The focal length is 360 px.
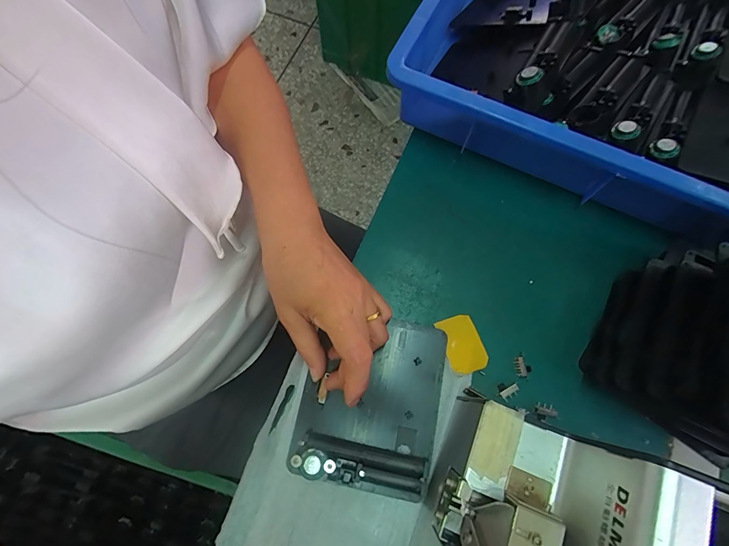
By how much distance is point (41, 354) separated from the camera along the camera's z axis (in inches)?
7.01

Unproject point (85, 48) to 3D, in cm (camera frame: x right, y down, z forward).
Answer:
(-13.6, -11.0, 17.5)

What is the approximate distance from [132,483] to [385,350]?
0.584 m

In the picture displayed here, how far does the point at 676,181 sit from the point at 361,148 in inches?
41.01

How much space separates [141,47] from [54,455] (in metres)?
0.712

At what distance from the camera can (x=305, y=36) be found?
1.372 m

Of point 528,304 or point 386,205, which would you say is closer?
point 528,304

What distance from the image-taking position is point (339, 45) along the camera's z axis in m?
1.254

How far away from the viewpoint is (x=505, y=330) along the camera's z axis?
0.315 m

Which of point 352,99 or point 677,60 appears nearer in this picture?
point 677,60

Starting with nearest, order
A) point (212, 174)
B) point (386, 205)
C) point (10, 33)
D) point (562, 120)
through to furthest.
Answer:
point (10, 33) < point (212, 174) < point (562, 120) < point (386, 205)

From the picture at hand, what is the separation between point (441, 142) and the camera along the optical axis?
36.8 centimetres

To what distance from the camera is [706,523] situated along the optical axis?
147mm

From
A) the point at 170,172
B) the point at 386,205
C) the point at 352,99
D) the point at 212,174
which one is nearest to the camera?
the point at 170,172

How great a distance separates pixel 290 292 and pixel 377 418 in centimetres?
12.8

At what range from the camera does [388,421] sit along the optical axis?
291mm

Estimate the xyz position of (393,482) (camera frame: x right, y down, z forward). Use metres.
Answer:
(0.022, 0.157, 0.268)

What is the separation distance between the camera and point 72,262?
0.179 meters

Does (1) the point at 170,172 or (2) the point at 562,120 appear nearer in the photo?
(1) the point at 170,172

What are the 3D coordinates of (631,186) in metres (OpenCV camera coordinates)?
(0.216, -0.070, 0.290)

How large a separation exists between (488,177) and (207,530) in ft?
2.263

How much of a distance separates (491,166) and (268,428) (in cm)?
32.0

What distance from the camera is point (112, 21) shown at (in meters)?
0.186
